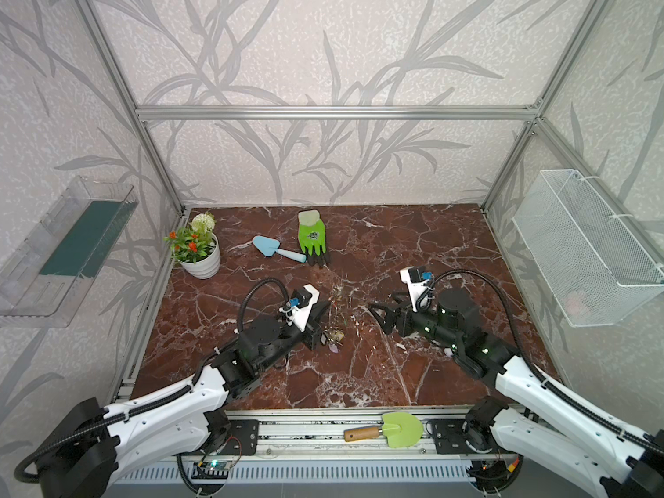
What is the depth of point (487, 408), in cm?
67.2
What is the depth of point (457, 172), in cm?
116.8
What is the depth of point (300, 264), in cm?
106.3
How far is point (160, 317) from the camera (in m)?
0.952
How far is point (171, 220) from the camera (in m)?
1.230
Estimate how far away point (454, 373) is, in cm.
85.1
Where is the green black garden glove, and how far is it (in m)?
(312, 228), 1.153 m
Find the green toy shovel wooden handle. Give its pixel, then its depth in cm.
(403, 424), 76.1 cm
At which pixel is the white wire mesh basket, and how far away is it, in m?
(592, 279), 0.778 m
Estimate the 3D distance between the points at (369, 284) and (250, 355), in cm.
53.6
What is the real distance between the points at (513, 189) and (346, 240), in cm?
61.0
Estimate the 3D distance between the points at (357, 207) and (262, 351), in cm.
76.6
